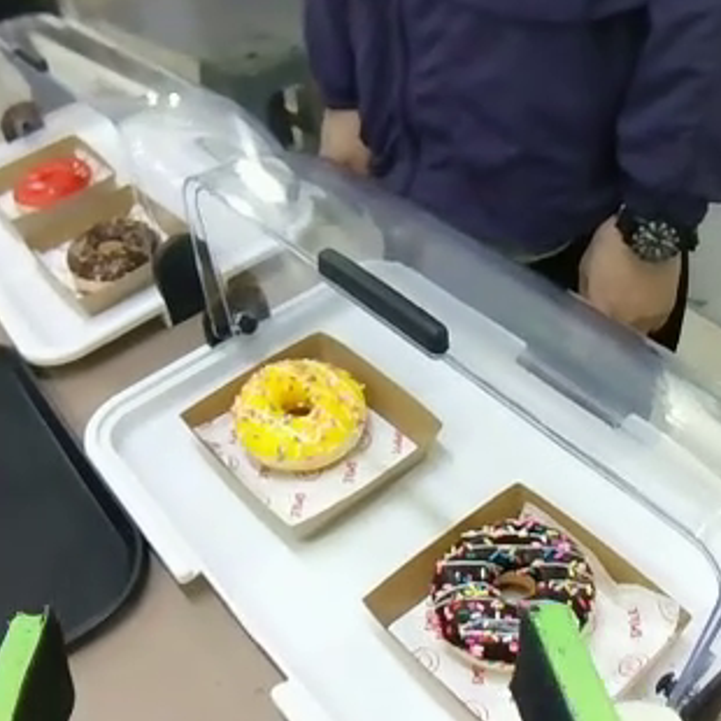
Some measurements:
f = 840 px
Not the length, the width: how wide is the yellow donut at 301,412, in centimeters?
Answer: The width of the yellow donut at 301,412 is 9.2 centimeters.
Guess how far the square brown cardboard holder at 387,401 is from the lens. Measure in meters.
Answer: In this image, the depth of the square brown cardboard holder at 387,401 is roughly 0.598 meters.
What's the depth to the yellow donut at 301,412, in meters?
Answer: Relative to the camera, the yellow donut at 301,412 sits at a depth of 0.601 meters.
